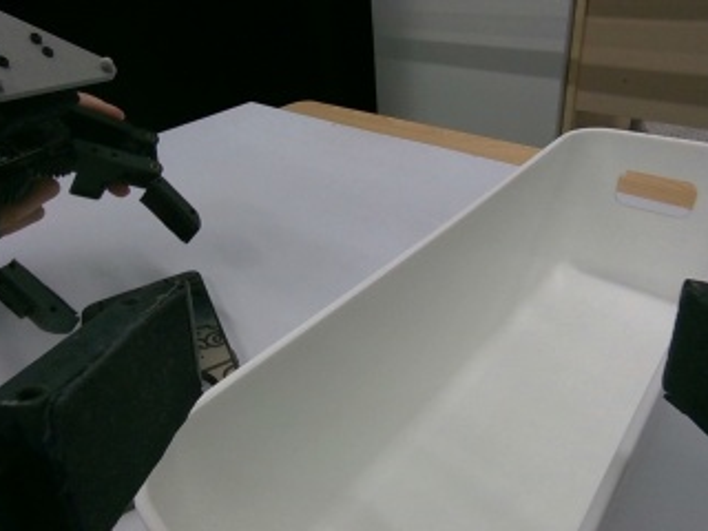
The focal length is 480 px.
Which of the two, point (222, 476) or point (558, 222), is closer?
point (222, 476)

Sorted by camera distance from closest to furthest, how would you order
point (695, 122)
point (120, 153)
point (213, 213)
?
point (120, 153) < point (213, 213) < point (695, 122)

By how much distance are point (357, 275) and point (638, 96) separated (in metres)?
1.312

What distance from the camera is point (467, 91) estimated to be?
1618 mm

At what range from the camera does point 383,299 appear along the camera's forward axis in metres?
0.178

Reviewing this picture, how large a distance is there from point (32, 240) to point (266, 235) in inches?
8.52

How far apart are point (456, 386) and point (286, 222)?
0.749 feet

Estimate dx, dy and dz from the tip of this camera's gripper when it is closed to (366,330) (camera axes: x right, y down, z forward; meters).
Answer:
(-0.012, 0.015, 0.065)

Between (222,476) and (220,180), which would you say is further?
(220,180)

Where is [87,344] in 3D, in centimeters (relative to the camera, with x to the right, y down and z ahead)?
(-3.7, 1.1, 7.0)

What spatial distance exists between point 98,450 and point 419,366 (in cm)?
16.3

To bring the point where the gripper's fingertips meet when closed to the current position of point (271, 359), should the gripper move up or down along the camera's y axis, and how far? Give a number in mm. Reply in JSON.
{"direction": "down", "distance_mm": 20}

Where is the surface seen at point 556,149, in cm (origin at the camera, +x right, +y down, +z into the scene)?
(10.9, -6.2, 25.0)

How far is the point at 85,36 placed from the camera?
1062mm

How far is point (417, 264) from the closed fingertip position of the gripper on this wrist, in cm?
7.6

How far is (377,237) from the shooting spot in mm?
375

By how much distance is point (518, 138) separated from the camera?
1566mm

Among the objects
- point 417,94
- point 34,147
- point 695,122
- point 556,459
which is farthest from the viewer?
point 417,94

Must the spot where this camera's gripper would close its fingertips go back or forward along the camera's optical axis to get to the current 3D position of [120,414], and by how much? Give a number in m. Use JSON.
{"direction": "back", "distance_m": 0.041}

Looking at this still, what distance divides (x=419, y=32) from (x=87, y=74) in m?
1.626

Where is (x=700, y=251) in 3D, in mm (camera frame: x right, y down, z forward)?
(188, -8, 247)

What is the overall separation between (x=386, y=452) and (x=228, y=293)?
0.174 meters

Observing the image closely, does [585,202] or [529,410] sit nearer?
[529,410]

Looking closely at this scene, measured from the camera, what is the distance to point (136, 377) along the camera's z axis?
0.074 metres

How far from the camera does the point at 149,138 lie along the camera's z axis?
30.6 cm

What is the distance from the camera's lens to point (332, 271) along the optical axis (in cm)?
34.4

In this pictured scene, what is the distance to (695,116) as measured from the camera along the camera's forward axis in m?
1.190
